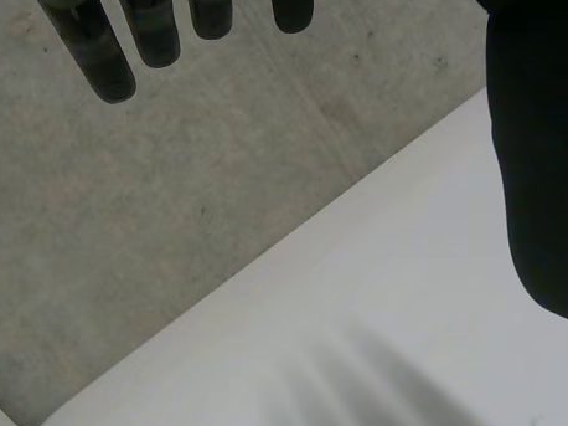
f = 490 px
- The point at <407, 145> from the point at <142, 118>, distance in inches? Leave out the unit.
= 15.2
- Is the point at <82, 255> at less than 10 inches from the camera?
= No
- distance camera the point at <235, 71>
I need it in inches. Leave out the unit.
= 26.3
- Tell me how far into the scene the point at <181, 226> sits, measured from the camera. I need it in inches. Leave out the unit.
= 26.5
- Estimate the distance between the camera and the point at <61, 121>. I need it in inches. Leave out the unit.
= 24.7
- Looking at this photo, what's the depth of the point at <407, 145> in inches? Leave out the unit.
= 29.0
